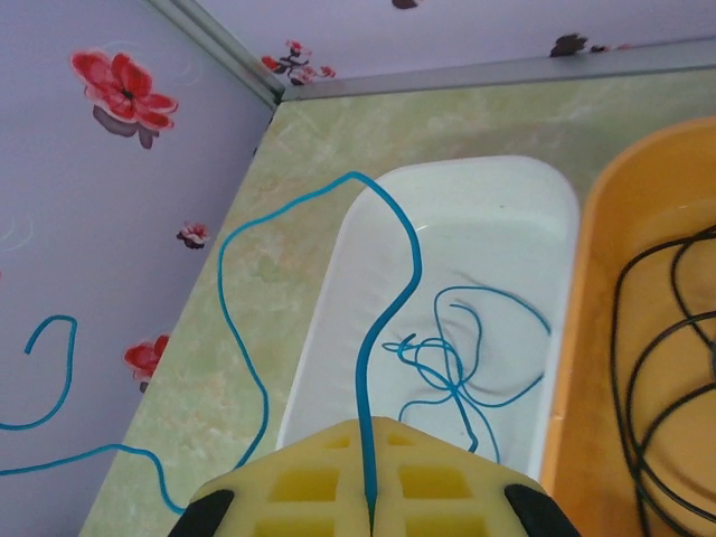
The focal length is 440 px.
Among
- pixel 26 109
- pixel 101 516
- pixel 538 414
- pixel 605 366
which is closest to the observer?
pixel 538 414

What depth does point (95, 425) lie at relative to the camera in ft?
1.82

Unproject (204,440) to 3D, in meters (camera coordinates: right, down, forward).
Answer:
(-0.154, 0.167, 0.424)

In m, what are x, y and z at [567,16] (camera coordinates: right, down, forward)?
(0.157, -0.193, 0.328)

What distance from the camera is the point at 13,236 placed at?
45.4 centimetres

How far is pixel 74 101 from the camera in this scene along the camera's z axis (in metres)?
0.47

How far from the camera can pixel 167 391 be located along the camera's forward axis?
1.596 feet

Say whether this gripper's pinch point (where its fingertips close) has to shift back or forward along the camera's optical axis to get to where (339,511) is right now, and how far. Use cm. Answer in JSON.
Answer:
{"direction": "back", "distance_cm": 3.5}

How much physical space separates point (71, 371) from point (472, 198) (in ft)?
1.68

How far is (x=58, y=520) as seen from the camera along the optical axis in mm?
547

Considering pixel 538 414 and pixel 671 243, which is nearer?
pixel 538 414

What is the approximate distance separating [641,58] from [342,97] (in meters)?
0.29

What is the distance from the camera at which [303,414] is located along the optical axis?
0.29 m

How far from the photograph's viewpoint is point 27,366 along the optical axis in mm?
488

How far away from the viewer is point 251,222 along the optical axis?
508 millimetres

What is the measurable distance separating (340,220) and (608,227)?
24.6 centimetres

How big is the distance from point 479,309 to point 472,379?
49mm

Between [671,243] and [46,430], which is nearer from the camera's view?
[671,243]

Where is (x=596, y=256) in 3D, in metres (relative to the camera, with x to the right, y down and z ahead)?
(0.122, -0.007, 0.224)

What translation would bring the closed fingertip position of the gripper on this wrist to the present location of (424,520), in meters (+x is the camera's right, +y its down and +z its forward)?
(0.007, -0.003, -0.035)

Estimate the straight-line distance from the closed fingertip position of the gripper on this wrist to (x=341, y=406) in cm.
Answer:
23.8

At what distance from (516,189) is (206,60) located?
0.46 m

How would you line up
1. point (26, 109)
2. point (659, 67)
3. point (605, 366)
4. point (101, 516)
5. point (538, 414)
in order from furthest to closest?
point (101, 516) → point (26, 109) → point (659, 67) → point (605, 366) → point (538, 414)

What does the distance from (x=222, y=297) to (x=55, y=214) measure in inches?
8.03

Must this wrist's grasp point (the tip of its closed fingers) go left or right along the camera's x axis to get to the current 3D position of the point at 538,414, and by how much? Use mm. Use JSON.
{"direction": "right", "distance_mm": 81}

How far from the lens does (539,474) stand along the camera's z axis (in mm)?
193

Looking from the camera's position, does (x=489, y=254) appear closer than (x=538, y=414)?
No
